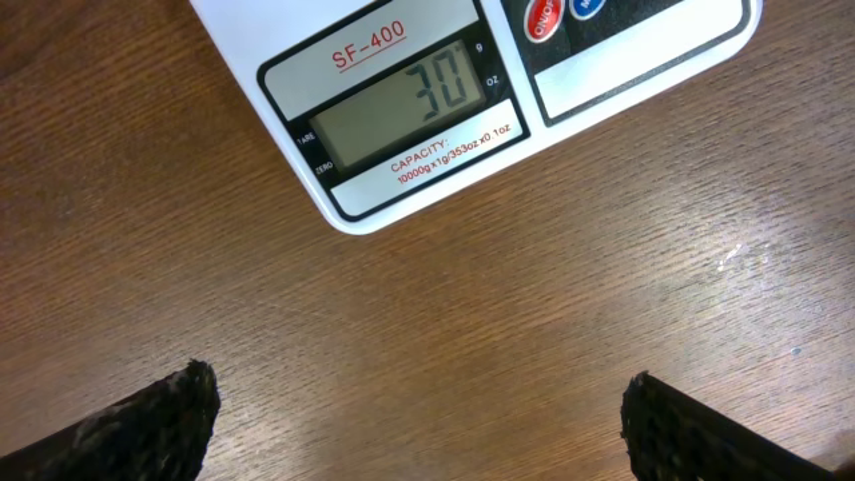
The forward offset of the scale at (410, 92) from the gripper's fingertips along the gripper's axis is 2.7 inches.
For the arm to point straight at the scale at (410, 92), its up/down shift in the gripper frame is 2.1 inches up.
